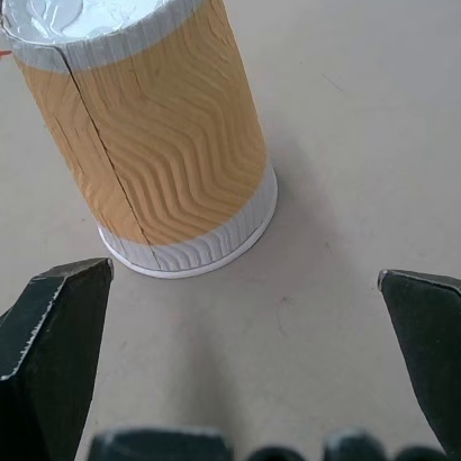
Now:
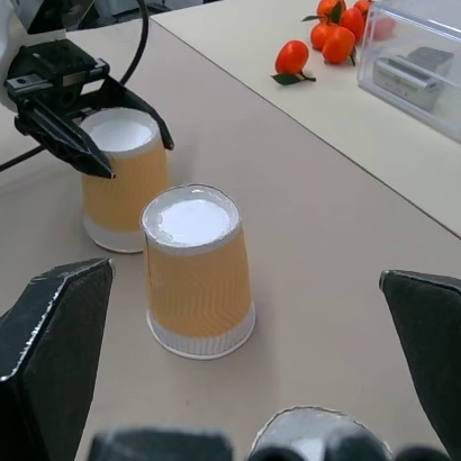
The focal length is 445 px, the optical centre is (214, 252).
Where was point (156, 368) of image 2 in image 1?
[8, 128]
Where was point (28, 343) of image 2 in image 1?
on the gripper
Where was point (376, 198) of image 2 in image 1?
out of view
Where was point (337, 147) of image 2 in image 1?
out of view
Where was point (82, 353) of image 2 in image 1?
on the gripper
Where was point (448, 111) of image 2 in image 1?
out of view
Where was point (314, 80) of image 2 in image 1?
out of view
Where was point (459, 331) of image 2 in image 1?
on the gripper
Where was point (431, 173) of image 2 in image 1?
out of view
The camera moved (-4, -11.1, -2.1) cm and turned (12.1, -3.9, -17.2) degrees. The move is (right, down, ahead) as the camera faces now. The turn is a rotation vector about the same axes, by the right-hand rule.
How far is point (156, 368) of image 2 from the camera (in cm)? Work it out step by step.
Same point in image 1: (8, 128)
Lens distortion: small
With the camera's turn undone = (8, 128) rotated by (-12.1, 3.9, 17.2) degrees = (81, 179)
Shift in y = 179 - 368 = -189 px
Pixels from centre = 179 - 252 = -73 px
Depth = (focal length × move down - pixels from centre × move ahead) / shift = (445 × (-11.1) - (-73) × (-2.1)) / (-189) = (-4939.5 - 153.3) / (-189) = -5092.8 / (-189) = 26.9 cm
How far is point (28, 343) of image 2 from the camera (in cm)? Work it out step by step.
Same point in image 1: it moves with the camera, so can't triangulate
Depth ≈ 6.2 cm
